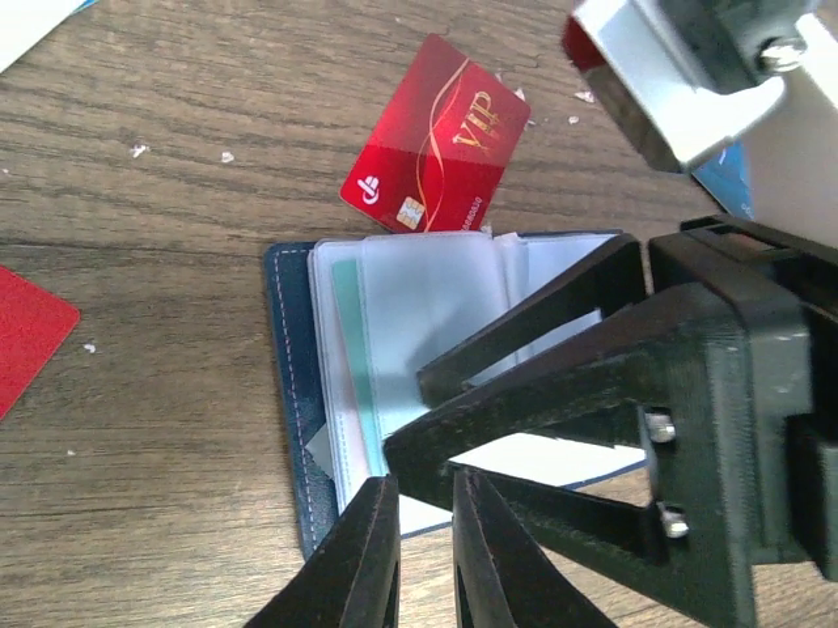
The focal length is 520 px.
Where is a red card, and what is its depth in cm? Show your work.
Position in the image: (426, 173)
Edge pixels: (382, 114), (498, 180)
Size in pixels = √((498 − 382)² + (180 − 114)²) = 133 px
True size ≈ 5.4 cm
Depth = focal length × true size ÷ size in pixels = 520 × 5.4 ÷ 133 = 21.1 cm
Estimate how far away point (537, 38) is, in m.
0.232
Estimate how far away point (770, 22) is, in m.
0.085
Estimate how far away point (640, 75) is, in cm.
9.6
